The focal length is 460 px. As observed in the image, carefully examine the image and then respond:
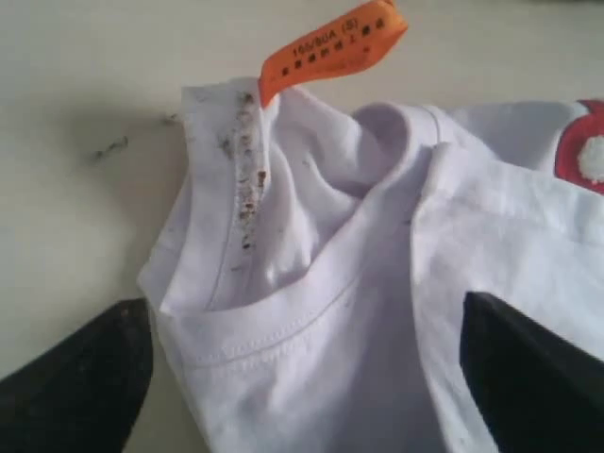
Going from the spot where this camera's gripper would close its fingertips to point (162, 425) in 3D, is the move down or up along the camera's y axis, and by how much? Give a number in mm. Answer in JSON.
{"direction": "down", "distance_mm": 43}

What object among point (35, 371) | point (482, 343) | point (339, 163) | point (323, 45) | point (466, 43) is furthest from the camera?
point (466, 43)

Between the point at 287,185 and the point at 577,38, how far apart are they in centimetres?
23.9

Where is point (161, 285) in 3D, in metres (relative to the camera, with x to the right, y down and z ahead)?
(-0.048, 0.028, 0.162)

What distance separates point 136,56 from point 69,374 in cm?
14.5

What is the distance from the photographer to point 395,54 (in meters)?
0.239

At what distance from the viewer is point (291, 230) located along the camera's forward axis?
15.3 cm

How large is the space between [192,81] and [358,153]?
79mm

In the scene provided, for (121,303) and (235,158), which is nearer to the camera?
(121,303)

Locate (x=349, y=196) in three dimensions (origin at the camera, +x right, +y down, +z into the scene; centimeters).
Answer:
(1.8, -0.3, 16.8)

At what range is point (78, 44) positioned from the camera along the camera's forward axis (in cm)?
18.5

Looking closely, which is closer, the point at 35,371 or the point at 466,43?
the point at 35,371

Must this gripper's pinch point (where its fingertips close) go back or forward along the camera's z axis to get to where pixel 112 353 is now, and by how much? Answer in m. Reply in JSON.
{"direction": "back", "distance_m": 0.022}

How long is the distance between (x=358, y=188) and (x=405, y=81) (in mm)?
91

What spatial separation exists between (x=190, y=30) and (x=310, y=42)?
0.087 m

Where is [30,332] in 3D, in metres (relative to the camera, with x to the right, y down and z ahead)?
(-0.088, 0.042, 0.154)

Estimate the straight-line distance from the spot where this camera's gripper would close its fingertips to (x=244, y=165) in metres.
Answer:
0.064

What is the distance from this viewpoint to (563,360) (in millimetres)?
82

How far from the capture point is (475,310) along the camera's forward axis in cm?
10.8

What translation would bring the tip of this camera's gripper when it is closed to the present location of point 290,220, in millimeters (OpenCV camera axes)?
(-5, -27, 35)

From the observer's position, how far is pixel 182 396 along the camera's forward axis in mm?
163

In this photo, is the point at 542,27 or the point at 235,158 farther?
the point at 542,27

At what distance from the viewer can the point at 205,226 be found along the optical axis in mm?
155

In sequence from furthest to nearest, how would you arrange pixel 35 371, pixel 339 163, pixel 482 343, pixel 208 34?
pixel 208 34
pixel 339 163
pixel 482 343
pixel 35 371

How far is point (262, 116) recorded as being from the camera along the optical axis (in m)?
0.162

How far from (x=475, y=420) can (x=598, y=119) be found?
15.2 centimetres

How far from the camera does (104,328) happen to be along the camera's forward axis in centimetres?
9.8
